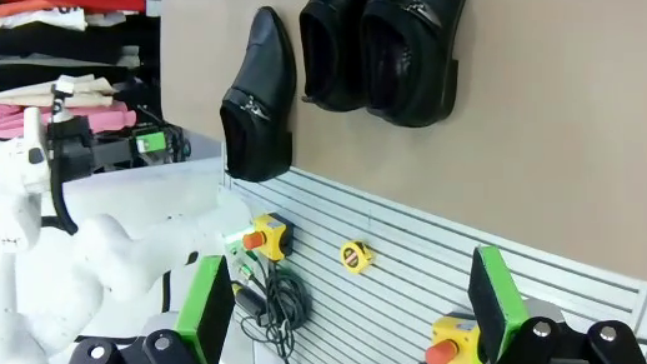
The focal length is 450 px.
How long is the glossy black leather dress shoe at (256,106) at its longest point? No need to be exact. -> 27 centimeters
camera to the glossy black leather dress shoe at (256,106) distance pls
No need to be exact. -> 67 centimeters
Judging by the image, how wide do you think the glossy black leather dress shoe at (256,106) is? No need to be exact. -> 10 centimeters
